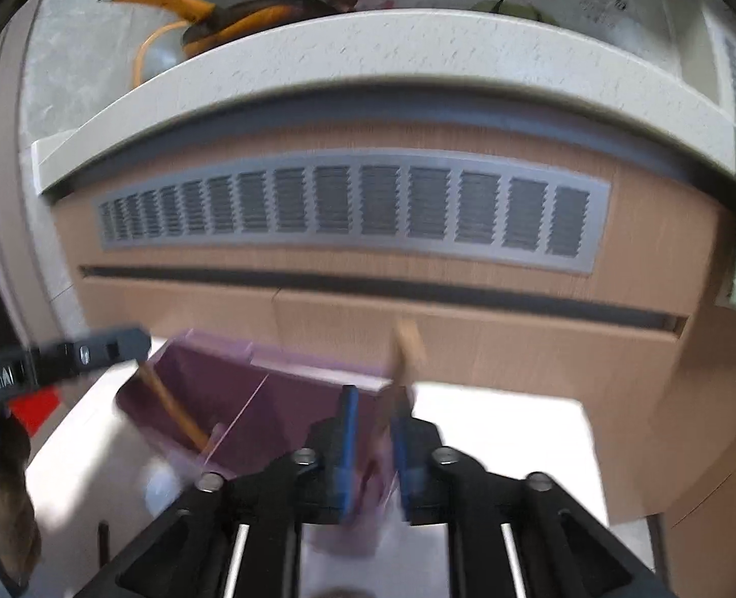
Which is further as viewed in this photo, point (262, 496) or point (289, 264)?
point (289, 264)

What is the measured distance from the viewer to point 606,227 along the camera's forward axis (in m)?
0.193

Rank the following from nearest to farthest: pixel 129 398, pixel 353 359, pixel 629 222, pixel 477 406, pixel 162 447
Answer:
pixel 162 447 → pixel 129 398 → pixel 629 222 → pixel 477 406 → pixel 353 359

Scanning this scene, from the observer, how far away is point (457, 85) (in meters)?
0.169

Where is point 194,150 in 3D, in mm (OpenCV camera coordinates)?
(-167, -145, 242)

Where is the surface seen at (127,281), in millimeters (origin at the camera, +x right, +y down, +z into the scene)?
(-349, -30, 354)

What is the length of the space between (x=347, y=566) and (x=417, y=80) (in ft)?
1.084

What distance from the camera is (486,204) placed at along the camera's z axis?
21.5cm

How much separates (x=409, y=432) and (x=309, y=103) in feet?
0.770

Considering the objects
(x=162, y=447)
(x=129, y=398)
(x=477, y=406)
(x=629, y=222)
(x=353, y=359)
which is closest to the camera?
(x=162, y=447)

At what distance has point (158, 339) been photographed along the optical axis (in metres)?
0.383

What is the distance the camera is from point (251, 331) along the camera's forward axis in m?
0.330

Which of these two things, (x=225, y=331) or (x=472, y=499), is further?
(x=225, y=331)

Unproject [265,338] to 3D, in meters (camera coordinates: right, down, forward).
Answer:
(-0.113, 0.043, 0.330)

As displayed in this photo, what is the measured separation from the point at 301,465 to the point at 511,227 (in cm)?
21.5

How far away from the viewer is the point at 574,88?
0.136 meters

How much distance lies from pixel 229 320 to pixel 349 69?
0.920 feet

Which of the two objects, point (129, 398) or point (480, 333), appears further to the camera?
point (480, 333)

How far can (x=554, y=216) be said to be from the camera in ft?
0.668

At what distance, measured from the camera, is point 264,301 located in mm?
306

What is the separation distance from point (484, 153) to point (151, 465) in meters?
0.388

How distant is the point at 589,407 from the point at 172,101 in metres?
0.523

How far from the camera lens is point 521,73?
0.143 meters
